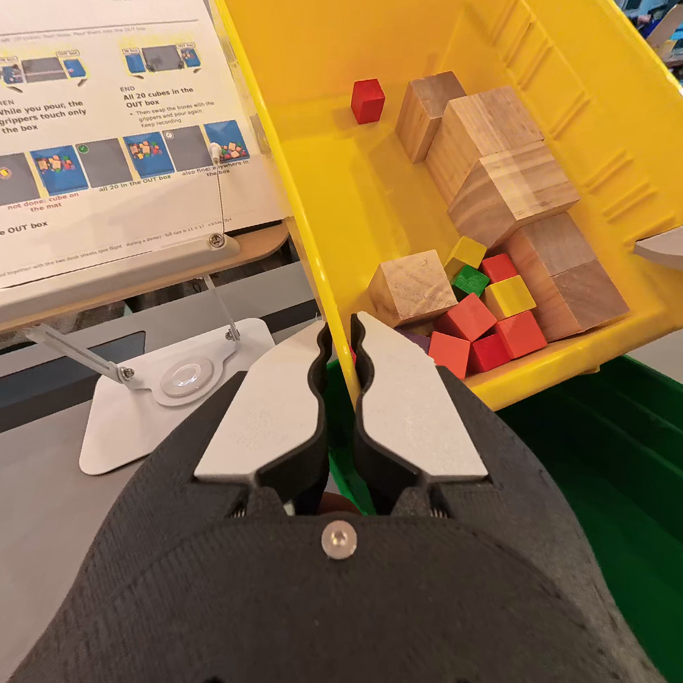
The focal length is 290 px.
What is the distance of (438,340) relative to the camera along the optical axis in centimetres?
18.1

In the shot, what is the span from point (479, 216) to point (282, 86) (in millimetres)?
186

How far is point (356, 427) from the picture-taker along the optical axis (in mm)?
74

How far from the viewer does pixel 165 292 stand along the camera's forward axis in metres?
1.906

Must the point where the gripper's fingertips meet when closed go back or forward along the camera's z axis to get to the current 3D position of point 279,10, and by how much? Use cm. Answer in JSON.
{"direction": "forward", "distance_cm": 4.7}

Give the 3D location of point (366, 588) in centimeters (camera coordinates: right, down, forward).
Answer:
(0.4, 3.8, 4.4)

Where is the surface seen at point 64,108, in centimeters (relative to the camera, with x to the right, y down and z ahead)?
(-21.9, -18.5, 22.7)

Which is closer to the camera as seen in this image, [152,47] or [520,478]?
[520,478]

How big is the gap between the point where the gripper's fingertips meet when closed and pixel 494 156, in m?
0.156

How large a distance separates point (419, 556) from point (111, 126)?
1.136 ft

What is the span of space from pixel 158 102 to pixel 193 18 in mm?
89

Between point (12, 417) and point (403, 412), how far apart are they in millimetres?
506

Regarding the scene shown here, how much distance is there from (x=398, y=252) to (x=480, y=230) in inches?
2.35

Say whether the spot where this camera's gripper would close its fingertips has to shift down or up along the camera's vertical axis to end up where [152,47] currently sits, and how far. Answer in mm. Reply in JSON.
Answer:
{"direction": "up", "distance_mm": 242}

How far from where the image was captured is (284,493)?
0.231ft

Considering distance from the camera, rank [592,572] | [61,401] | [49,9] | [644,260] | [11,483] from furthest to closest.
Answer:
[61,401]
[11,483]
[49,9]
[644,260]
[592,572]

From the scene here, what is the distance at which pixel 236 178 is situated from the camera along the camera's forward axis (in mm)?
254

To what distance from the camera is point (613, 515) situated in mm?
216

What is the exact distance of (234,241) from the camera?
0.799ft

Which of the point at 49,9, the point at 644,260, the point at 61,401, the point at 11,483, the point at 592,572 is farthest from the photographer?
the point at 61,401

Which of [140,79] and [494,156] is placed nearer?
[494,156]

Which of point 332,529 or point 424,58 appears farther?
point 424,58

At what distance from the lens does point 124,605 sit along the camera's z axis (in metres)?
0.042

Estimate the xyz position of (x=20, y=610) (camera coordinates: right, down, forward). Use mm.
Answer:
(-238, 199, 212)

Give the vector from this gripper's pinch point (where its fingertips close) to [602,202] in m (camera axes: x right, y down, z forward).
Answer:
(0.167, -0.078, 0.040)

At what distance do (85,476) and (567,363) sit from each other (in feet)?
1.370

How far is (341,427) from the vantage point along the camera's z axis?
25.9 centimetres
